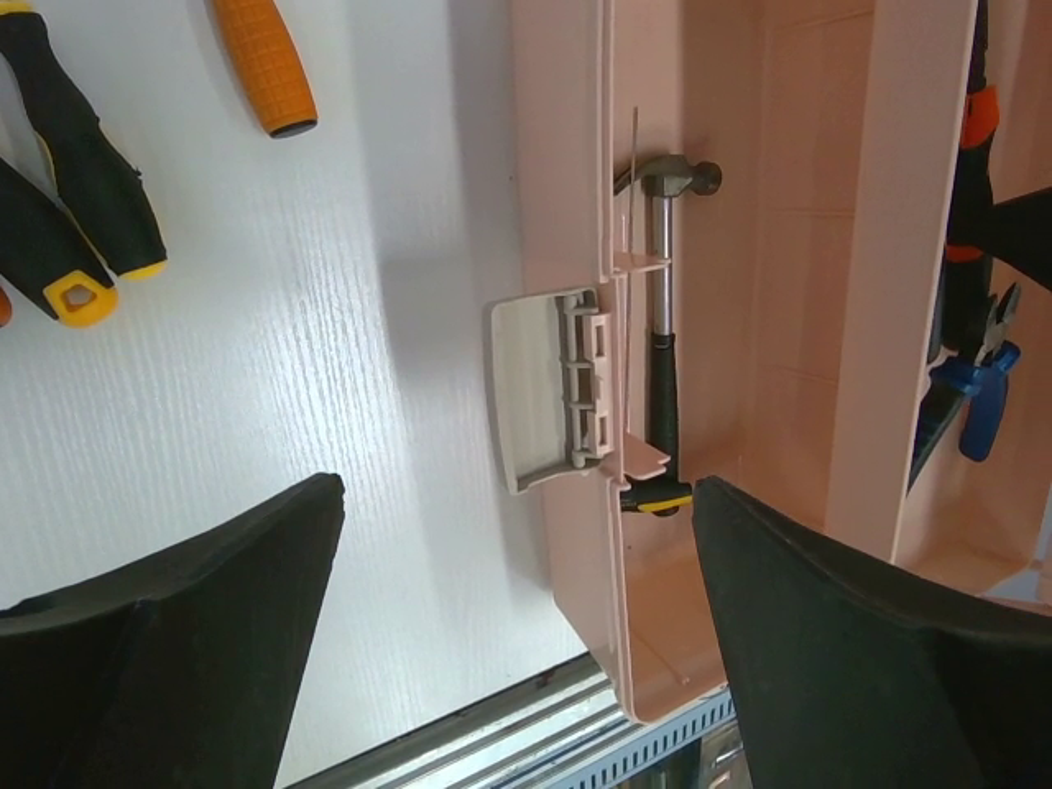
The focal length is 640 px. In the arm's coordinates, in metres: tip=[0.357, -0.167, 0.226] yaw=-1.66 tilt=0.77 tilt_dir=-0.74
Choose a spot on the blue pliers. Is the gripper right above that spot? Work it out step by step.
Blue pliers: pixel (985, 378)
Going straight down, the gripper lands at: (310, 338)
Offset right in the picture ≈ 0.322 m
Offset up in the picture ≈ -0.025 m
Picture right, in the arm's axes = (cos(yaw), sin(yaw)) = (cos(-1.66), sin(-1.66)) = (-0.089, -0.996)
Picture up, in the arm's axes = (-sin(yaw), cos(yaw)) = (0.996, -0.089)
Move = offset right × picture right + offset up × picture up = 0.322 × (-0.089, -0.996) + (-0.025) × (0.996, -0.089) = (-0.054, -0.318) m
Goal = tip + move = (0.357, -0.167) + (-0.054, -0.318) = (0.303, -0.485) m
Length of the move = √((-0.054)² + (-0.318)²) = 0.323 m
Lined up (within 0.02 m)? 0.323 ≥ 0.02, so no
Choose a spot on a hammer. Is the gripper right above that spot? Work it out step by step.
Hammer: pixel (658, 337)
Going straight down, the gripper lands at: (310, 338)
Offset right in the picture ≈ 0.215 m
Offset up in the picture ≈ -0.017 m
Picture right, in the arm's axes = (cos(yaw), sin(yaw)) = (cos(-1.66), sin(-1.66)) = (-0.089, -0.996)
Picture up, in the arm's axes = (-sin(yaw), cos(yaw)) = (0.996, -0.089)
Move = offset right × picture right + offset up × picture up = 0.215 × (-0.089, -0.996) + (-0.017) × (0.996, -0.089) = (-0.036, -0.213) m
Goal = tip + move = (0.357, -0.167) + (-0.036, -0.213) = (0.321, -0.380) m
Length of the move = √((-0.036)² + (-0.213)²) = 0.216 m
Lined up (within 0.02 m)? 0.216 ≥ 0.02, so no
